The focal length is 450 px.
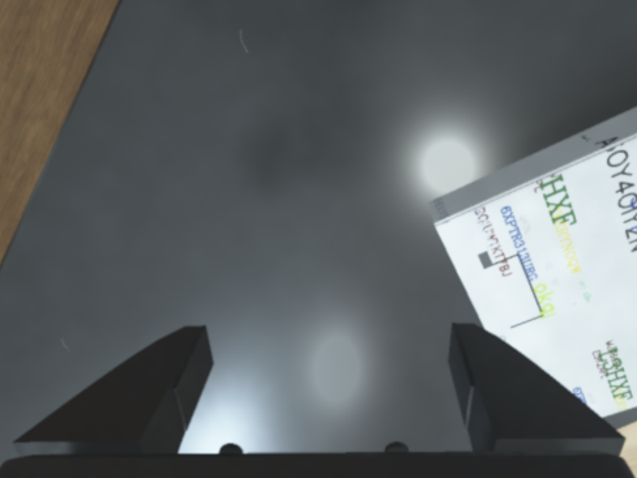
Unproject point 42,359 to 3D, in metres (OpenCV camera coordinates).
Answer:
(-0.145, 0.064, 0.252)

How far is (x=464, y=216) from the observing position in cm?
17.1

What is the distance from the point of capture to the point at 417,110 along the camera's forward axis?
0.174 m

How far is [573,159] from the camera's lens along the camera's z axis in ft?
0.521

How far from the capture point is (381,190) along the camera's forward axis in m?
0.191

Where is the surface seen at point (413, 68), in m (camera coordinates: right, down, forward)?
(0.036, -0.065, 0.167)

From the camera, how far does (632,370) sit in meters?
0.201

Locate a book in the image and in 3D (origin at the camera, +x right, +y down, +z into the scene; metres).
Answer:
[632, 244], at (0.127, 0.002, 0.171)

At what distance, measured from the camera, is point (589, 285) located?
18.1 cm

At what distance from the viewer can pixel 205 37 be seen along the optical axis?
0.168 m

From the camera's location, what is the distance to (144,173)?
0.196 meters
